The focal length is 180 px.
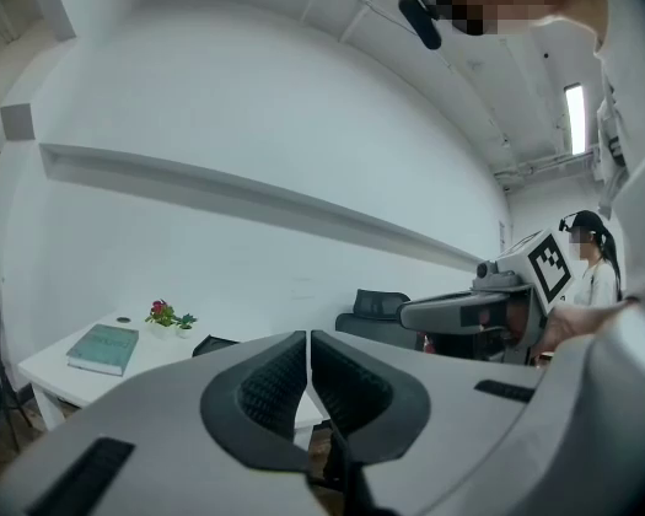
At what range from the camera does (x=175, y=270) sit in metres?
0.719

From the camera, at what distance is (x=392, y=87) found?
125.0 centimetres

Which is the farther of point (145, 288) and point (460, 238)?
point (460, 238)

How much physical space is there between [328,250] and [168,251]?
0.831m

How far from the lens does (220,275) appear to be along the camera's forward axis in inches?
32.14

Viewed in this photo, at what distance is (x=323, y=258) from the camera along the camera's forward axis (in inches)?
41.39

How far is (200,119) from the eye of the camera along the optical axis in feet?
2.002

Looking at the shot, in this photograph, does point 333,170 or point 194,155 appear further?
point 333,170

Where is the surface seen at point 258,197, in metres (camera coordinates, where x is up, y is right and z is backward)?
(0.310, -0.325, -0.879)

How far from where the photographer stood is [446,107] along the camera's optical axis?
1576 millimetres

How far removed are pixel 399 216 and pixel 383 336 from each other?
2.401 ft

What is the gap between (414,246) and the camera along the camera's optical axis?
1.410 metres

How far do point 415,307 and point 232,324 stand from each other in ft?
2.979

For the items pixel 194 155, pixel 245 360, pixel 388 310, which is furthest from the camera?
pixel 388 310

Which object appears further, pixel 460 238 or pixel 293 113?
pixel 460 238

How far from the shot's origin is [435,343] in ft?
0.616

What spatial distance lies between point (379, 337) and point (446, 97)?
8.255ft

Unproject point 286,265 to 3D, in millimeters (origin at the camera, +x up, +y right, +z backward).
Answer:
(-43, -187, -960)

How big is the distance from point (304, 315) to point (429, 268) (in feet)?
3.811

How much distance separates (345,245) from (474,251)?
166.7 centimetres

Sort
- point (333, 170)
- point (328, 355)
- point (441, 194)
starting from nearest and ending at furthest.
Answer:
1. point (328, 355)
2. point (333, 170)
3. point (441, 194)

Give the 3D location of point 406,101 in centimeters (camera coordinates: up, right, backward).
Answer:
(144.0, 81.2, -132.2)

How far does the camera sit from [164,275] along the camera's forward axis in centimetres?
69.6
